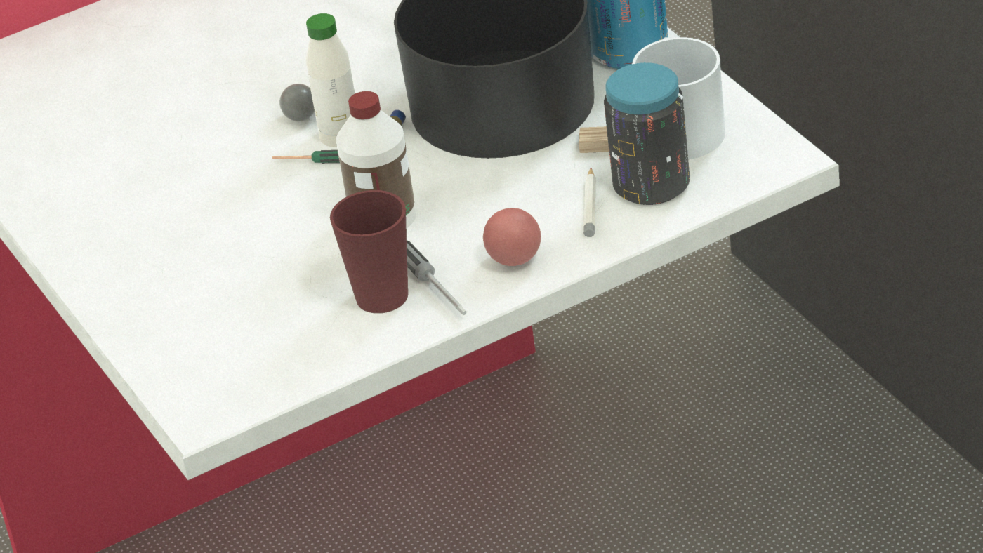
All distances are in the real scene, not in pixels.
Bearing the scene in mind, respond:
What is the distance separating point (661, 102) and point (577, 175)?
16.2 cm

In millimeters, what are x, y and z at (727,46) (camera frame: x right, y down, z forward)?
(309, -301, 3868)

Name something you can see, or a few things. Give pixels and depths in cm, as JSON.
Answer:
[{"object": "block", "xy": [593, 140], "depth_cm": 301.3}]

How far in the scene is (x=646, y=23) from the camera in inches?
121.91

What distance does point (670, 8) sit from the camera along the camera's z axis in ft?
15.135

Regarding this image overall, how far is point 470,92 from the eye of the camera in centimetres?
298.3

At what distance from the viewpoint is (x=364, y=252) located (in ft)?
9.174

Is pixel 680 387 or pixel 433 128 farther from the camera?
pixel 680 387

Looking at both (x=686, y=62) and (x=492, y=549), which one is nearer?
(x=686, y=62)

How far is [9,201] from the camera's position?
306.9 centimetres

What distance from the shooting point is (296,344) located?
2.830 metres

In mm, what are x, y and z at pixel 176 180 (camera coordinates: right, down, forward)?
(-326, -99, 3065)

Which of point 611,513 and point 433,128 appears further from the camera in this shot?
point 611,513

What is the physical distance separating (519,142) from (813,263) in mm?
968

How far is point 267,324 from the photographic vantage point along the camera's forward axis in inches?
112.55

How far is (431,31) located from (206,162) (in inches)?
10.86

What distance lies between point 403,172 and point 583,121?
0.238 metres

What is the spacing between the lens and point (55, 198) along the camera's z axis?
306.3 cm
